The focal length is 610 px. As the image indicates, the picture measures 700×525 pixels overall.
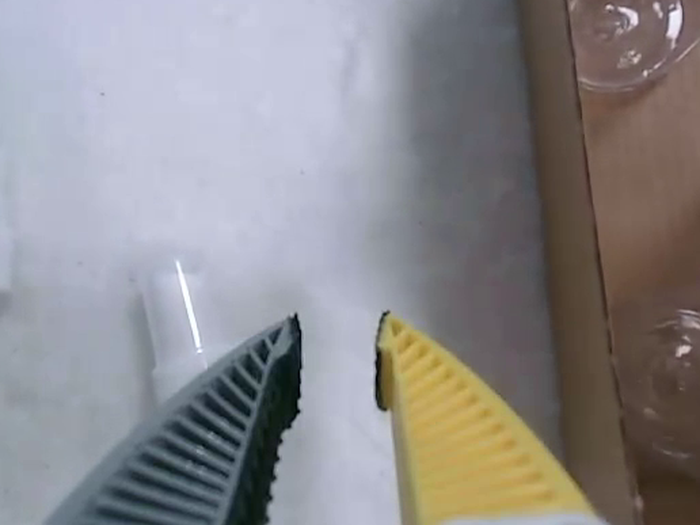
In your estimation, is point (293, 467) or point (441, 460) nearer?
point (441, 460)

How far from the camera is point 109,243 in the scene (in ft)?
0.567

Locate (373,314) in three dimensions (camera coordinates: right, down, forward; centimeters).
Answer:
(0.6, 1.4, 16.3)

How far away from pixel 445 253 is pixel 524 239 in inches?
0.83

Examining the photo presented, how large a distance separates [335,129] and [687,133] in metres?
0.094

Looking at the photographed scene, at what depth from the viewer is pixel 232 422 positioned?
0.321ft

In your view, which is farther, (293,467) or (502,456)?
(293,467)

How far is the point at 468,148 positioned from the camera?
16.8 centimetres

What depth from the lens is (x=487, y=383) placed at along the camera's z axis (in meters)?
0.159

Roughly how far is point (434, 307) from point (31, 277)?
0.370ft

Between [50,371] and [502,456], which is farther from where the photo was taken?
[50,371]

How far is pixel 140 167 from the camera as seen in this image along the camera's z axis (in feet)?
0.576

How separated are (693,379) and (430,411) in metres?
0.088

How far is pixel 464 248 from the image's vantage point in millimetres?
164

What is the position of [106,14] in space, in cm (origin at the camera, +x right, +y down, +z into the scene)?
(-7.4, -7.5, 18.4)

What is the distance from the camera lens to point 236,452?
0.300 feet

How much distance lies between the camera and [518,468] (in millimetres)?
87
